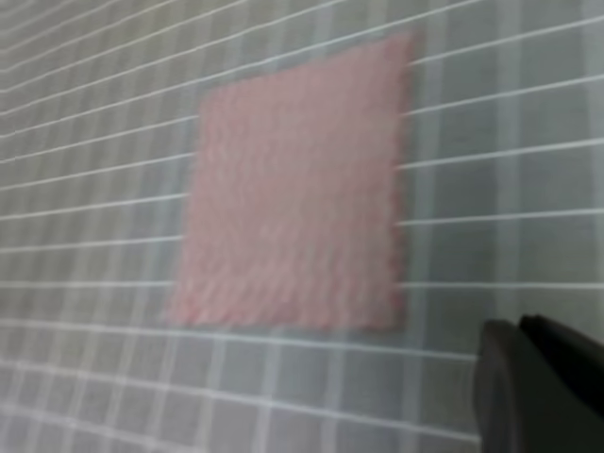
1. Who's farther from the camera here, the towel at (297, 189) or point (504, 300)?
the towel at (297, 189)
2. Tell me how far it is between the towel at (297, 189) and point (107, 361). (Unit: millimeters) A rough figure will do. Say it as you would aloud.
two hundred fourteen millimetres
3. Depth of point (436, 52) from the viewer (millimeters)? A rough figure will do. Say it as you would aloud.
three hundred seventy-three millimetres
